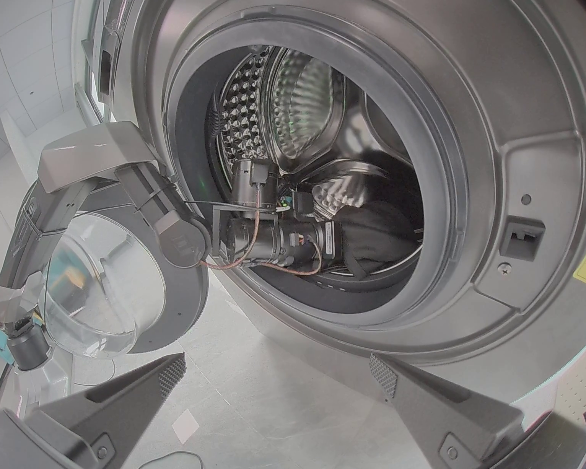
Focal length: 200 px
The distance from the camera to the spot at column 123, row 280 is 24.0 centimeters.
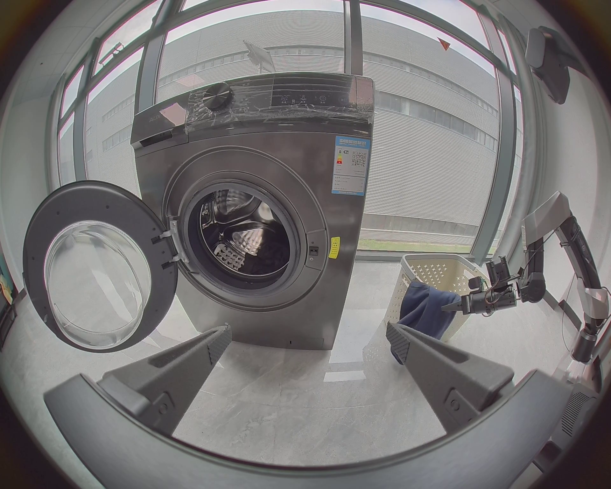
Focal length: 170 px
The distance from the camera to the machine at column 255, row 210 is 62.1 centimeters.
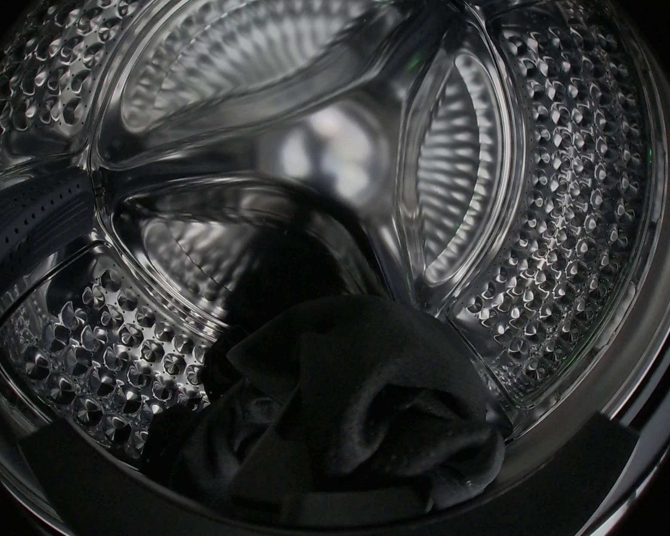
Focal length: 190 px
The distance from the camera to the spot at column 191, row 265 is 17.9 centimeters.
